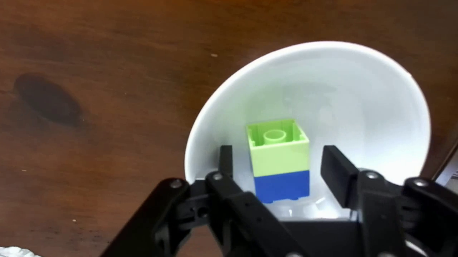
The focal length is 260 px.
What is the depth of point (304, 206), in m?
0.183
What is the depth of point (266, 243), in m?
0.074
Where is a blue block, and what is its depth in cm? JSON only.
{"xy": [281, 186], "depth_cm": 14.7}
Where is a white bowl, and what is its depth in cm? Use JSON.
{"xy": [368, 86], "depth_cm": 14.2}
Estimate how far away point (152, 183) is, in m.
0.187
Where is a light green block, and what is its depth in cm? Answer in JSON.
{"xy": [278, 157], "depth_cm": 14.1}
